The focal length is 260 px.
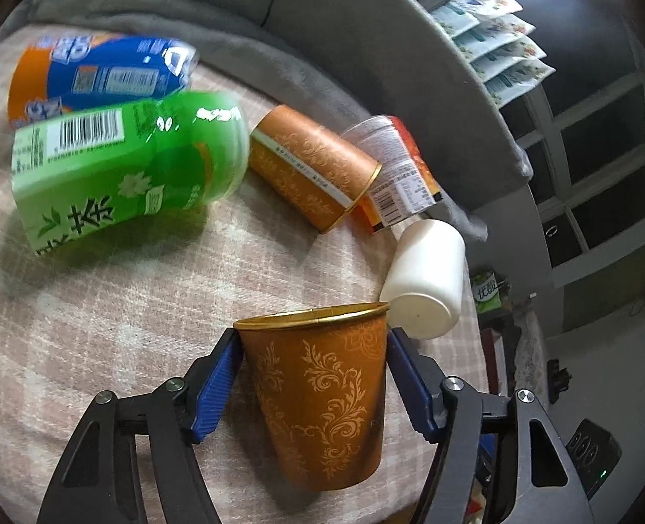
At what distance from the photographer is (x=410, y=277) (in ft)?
0.64

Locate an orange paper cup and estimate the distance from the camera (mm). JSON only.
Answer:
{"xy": [320, 394], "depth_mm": 87}

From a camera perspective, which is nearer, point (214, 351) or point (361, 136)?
point (214, 351)

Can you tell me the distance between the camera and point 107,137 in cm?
6.9

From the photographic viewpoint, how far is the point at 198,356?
0.390ft

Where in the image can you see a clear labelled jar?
(393, 172)

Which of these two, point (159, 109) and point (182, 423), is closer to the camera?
point (182, 423)

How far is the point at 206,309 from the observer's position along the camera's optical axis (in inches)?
5.22

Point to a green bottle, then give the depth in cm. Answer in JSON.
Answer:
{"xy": [124, 168], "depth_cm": 7.8}

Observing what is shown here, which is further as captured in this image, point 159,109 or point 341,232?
point 341,232

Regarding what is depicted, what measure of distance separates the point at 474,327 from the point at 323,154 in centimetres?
37.6

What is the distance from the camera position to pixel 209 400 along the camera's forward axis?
0.07 meters

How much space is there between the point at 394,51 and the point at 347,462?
1.225 feet

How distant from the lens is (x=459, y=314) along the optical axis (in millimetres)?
192

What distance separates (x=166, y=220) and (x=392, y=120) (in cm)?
20.7

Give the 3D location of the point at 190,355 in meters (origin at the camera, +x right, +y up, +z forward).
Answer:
(-0.067, -0.048, 0.116)

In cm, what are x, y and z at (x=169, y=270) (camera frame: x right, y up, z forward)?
(-8.3, -0.5, 12.6)

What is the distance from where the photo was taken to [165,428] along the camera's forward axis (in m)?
0.05

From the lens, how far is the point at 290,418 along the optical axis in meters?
0.09

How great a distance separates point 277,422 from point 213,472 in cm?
5.5

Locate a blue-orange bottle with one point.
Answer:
(94, 74)
